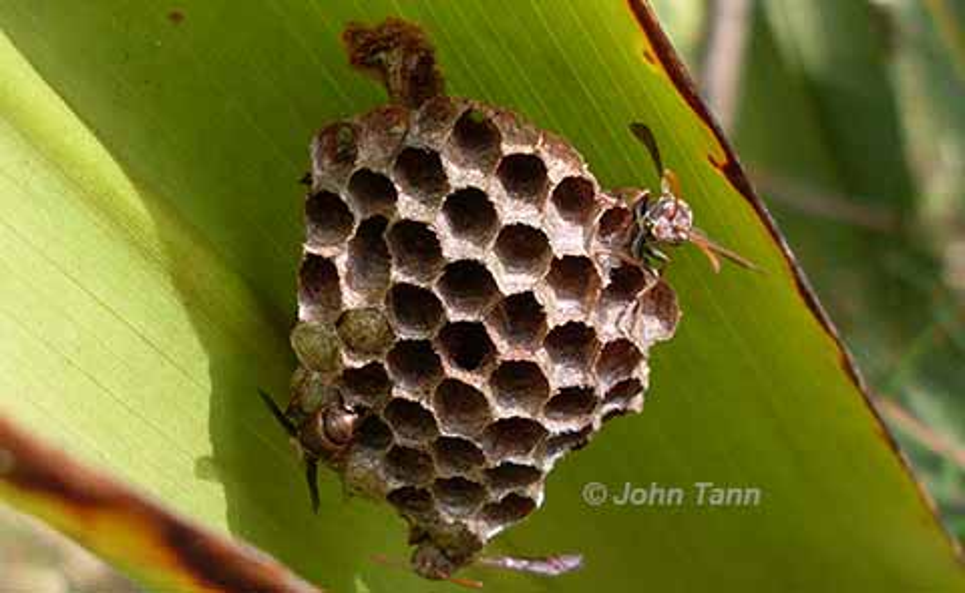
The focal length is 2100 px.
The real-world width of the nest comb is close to 4 centimeters.
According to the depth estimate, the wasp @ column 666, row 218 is 21 centimeters from the camera.
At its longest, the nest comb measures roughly 5 centimeters.
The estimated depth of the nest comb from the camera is 20 centimeters.
